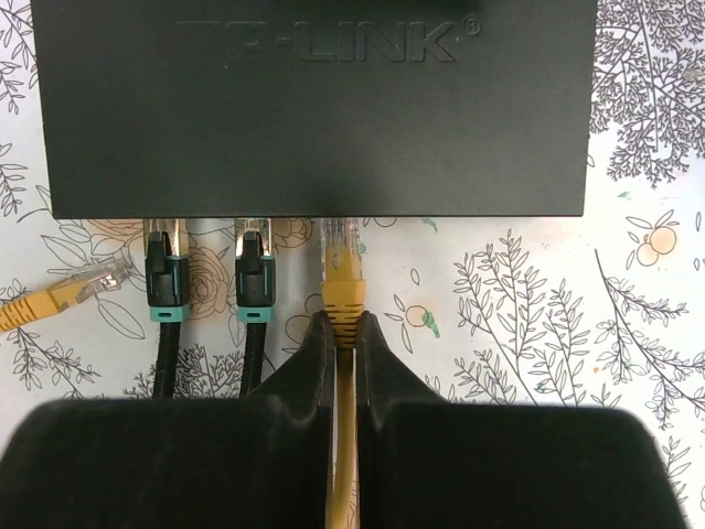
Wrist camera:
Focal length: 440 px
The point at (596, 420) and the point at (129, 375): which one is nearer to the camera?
point at (596, 420)
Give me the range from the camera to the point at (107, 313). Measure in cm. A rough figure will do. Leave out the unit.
16
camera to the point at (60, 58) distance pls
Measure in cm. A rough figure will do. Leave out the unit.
12
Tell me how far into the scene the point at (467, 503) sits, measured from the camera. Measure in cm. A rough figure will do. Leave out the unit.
3
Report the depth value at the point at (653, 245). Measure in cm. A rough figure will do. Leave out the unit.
16
